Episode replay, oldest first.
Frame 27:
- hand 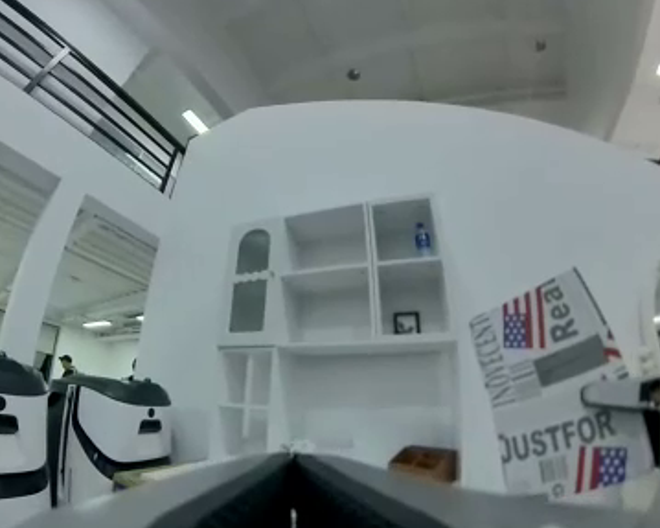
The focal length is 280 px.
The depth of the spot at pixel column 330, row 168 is 1.93 m.
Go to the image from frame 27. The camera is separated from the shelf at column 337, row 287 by 1.37 m.
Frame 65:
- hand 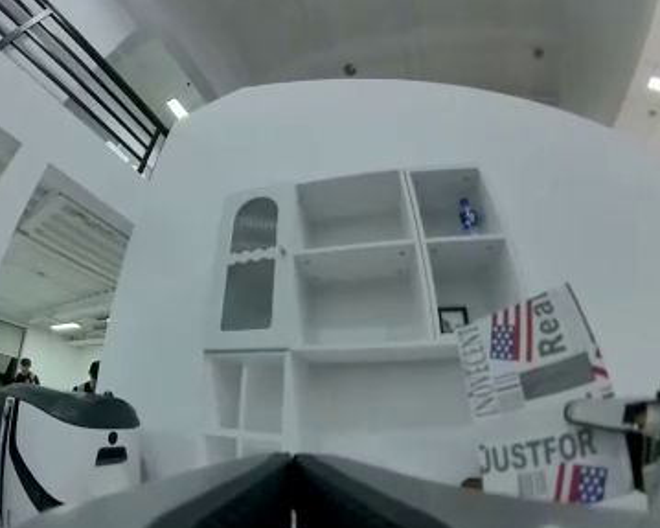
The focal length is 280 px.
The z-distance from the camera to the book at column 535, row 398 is 0.28 m.
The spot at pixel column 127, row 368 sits 1.28 m from the camera.
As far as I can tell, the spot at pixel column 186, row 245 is 1.57 m from the camera.
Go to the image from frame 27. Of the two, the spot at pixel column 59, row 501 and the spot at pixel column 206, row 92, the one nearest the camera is the spot at pixel column 59, row 501.
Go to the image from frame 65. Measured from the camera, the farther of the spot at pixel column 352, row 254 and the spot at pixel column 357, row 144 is the spot at pixel column 357, row 144.
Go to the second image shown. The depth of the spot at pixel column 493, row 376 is 0.34 m.
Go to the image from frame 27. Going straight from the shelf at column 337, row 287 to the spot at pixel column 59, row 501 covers 1.87 m.
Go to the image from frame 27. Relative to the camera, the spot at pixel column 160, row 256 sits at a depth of 2.19 m.
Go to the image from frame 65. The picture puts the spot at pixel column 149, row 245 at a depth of 1.70 m.
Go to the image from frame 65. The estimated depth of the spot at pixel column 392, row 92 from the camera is 1.84 m.
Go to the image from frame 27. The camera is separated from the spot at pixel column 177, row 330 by 1.76 m.
